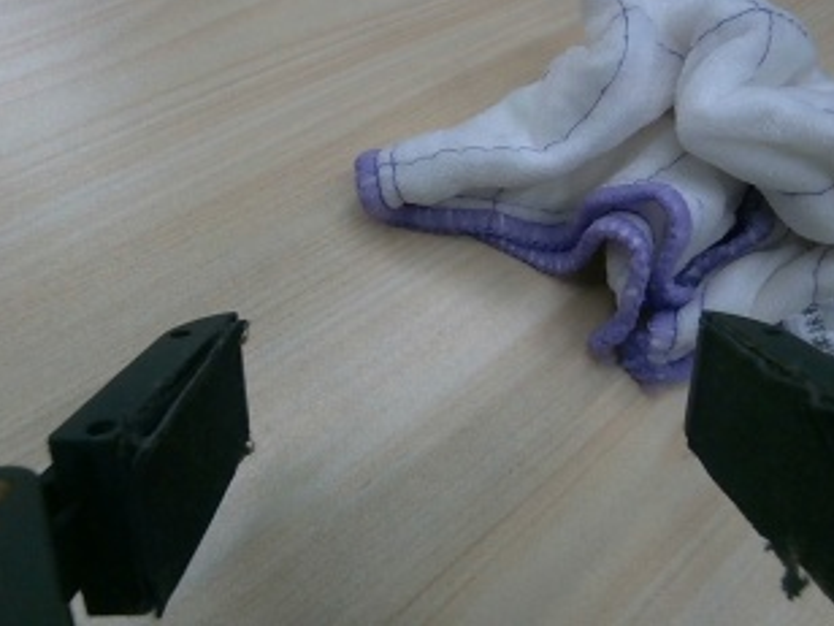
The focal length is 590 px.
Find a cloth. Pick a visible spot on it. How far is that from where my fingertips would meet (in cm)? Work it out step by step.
Where the fingertips would meet: pixel (475, 334), depth ≈ 11.2 cm
Cloth: pixel (716, 180), depth ≈ 14.2 cm
Ahead = object depth - fingertip depth = 14.2 - 11.2 = 3.0 cm
Right of the fingertips ≈ 6.1 cm
Down from the fingertips ≈ -3.6 cm
Straight-line distance = sqrt(ahead^2 + right^2 + down^2) = sqrt(3.0^2 + 6.1^2 + (-3.6)^2) = 7.7 cm
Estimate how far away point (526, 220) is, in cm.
15.6
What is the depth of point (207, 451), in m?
0.08
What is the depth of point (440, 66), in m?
0.19
